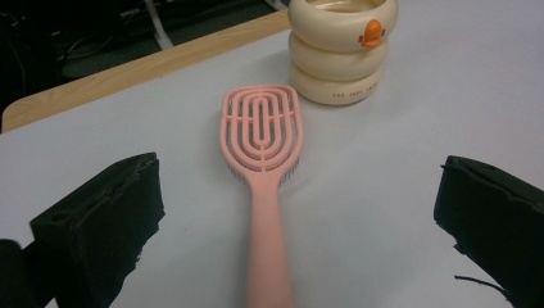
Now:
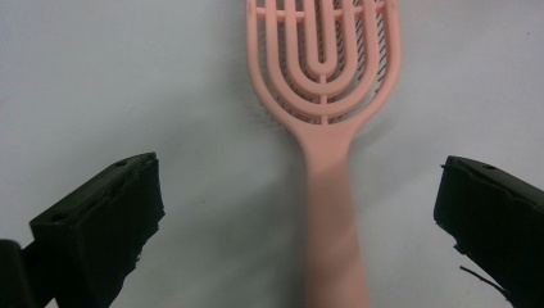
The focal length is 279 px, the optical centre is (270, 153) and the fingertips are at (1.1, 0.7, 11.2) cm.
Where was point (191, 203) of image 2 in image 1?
[178, 230]
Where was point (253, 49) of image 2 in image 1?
[223, 134]
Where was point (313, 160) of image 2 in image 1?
[256, 192]
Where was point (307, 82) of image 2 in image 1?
[253, 149]
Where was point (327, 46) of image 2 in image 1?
[265, 132]
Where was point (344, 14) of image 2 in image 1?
[274, 118]
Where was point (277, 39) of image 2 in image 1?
[237, 130]
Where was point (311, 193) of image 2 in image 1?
[254, 214]
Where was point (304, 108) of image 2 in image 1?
[251, 162]
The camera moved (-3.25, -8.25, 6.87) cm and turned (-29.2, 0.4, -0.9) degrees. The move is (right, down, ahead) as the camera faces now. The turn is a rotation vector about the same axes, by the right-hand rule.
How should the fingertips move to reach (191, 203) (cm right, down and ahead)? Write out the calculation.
Same point in image 1: (178, 230)
Lens distortion: small
Without the rotation = (178, 230) rotated by (29.2, -0.4, 0.9) degrees = (176, 83)
Disparity in y = 83 - 203 = -120 px
Pixels from centre = 83 - 153 = -70 px
Depth = (focal length × move down - pixels from centre × move ahead) / disparity = (279 × (-8.25) - (-70) × 6.87) / (-120) = (-2301.75 - (-480.9)) / (-120) = -1820.85 / (-120) = 15.2 cm
Right of the camera = (x - centre x) × depth / focal length = (191 - 270) × 15.2 / 279 = -4.3 cm
Down from the camera = (y - centre y) × depth / focal length = (203 - 153) × 15.2 / 279 = 2.7 cm
From the fingertips = (right, down, depth) - fingertips = (-4.3, 2.7, 15.2) - (1.1, 0.7, 11.2) = (-5.4, 2.0, 4.0) cm
Is that point where the fingertips would close? no
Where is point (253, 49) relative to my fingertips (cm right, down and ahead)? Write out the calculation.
Same point in image 1: (223, 134)
Lens distortion: small
Without the rotation = (223, 134) rotated by (29.2, -0.4, 0.9) degrees = (213, -30)
Disparity in y = -30 - 49 = -79 px
Pixels from centre = -30 - 153 = -183 px
Depth = (focal length × move down - pixels from centre × move ahead) / disparity = (279 × (-8.25) - (-183) × 6.87) / (-79) = (-2301.75 - (-1257.21)) / (-79) = -1044.54 / (-79) = 13.2 cm
Right of the camera = (x - centre x) × depth / focal length = (253 - 270) × 13.2 / 279 = -0.8 cm
Down from the camera = (y - centre y) × depth / focal length = (49 - 153) × 13.2 / 279 = -4.9 cm
From the fingertips = (right, down, depth) - fingertips = (-0.8, -4.9, 13.2) - (1.1, 0.7, 11.2) = (-1.9, -5.6, 2.0) cm
Is that point where the fingertips would close? no
